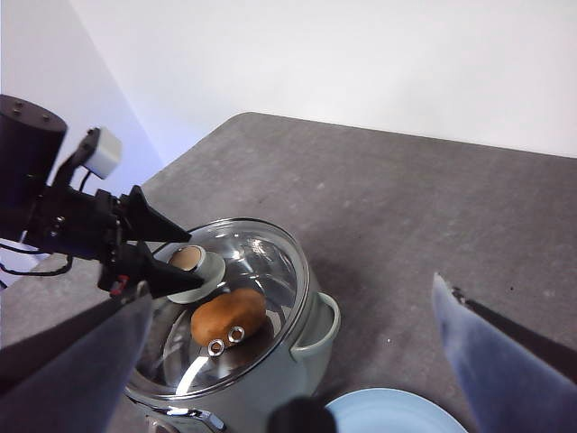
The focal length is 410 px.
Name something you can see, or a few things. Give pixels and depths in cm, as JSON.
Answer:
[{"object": "lid", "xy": [271, 262], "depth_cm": 53.2}, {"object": "brown potato", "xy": [227, 317], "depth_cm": 47.2}]

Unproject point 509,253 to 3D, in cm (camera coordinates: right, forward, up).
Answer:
(29.2, 55.7, -5.2)

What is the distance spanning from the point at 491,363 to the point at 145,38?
4.253 ft

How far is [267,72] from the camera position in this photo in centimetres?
97.1

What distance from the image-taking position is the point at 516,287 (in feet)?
1.696

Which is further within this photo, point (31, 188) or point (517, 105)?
point (517, 105)

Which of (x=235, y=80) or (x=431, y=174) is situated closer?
(x=431, y=174)

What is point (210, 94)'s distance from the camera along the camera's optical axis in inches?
46.05

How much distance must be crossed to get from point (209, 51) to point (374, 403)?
3.032ft

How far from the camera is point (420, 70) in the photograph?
0.726 metres

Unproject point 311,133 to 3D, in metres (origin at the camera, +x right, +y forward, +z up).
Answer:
(0.037, 0.941, 0.191)

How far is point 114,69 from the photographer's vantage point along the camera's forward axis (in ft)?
4.651

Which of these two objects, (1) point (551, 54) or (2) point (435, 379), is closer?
(2) point (435, 379)

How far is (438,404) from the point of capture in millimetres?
440

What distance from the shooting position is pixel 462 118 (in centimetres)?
73.5

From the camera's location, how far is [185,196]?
2.882 feet

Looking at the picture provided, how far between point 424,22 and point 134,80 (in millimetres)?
1055

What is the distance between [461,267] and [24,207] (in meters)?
0.508
